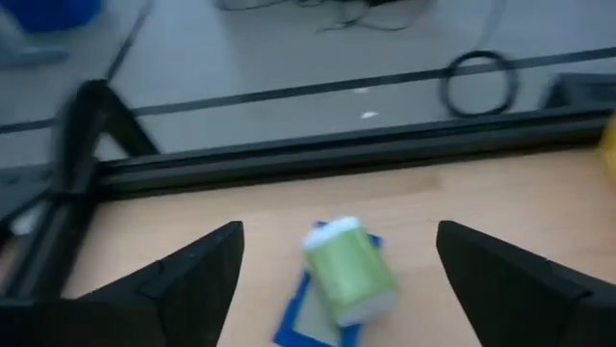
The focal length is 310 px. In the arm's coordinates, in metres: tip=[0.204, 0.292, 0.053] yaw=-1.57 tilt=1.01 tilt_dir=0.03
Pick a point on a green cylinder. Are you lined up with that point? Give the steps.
Green cylinder: pixel (351, 278)
Spot straight below the gripper: (338, 252)
Gap right in the picture ≈ 0.005 m
Gap up in the picture ≈ -0.010 m
Picture right, in the arm's axes = (cos(yaw), sin(yaw)) = (cos(-1.57), sin(-1.57)) = (0.001, -1.000)
Picture up, in the arm's axes = (-sin(yaw), cos(yaw)) = (1.000, 0.001)
Move = gap right × picture right + gap up × picture up = 0.005 × (0.001, -1.000) + (-0.010) × (1.000, 0.001) = (-0.010, -0.005) m
Goal = tip + move = (0.204, 0.292) + (-0.010, -0.005) = (0.194, 0.287) m
Length of the move = √((-0.010)² + (-0.005)²) = 0.011 m
Lined up (within 0.02 m)? 0.011 < 0.02, so yes
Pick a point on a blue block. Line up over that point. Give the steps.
Blue block: pixel (293, 318)
Spot straight below the gripper: (338, 252)
Gap right in the picture ≈ -0.021 m
Gap up in the picture ≈ -0.016 m
Picture right, in the arm's axes = (cos(yaw), sin(yaw)) = (cos(-1.57), sin(-1.57)) = (0.001, -1.000)
Picture up, in the arm's axes = (-sin(yaw), cos(yaw)) = (1.000, 0.001)
Move = gap right × picture right + gap up × picture up = -0.021 × (0.001, -1.000) + (-0.016) × (1.000, 0.001) = (-0.016, 0.021) m
Goal = tip + move = (0.204, 0.292) + (-0.016, 0.021) = (0.188, 0.313) m
Length of the move = √((-0.016)² + 0.021²) = 0.026 m
Lined up already (within 0.02 m)? 0.026 ≥ 0.02, so no
